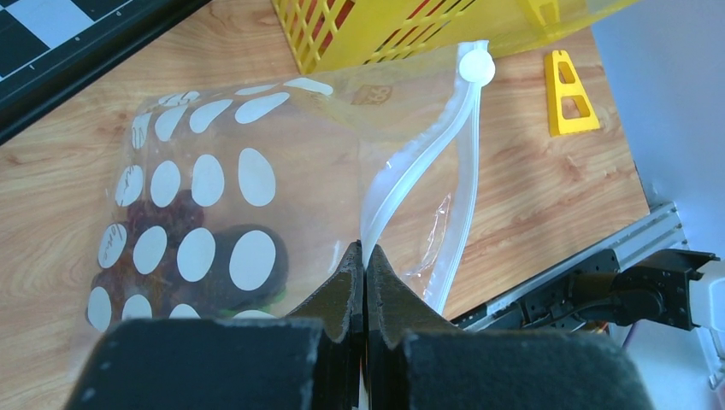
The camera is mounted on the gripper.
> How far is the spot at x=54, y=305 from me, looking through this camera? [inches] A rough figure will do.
roughly 11 in
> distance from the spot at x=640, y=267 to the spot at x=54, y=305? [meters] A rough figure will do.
roughly 0.54 m
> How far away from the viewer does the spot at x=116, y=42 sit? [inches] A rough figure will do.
roughly 11 in
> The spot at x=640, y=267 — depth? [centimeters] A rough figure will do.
roughly 40 cm
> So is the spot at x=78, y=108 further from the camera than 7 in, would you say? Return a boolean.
true
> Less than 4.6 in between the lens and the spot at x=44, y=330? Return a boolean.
false
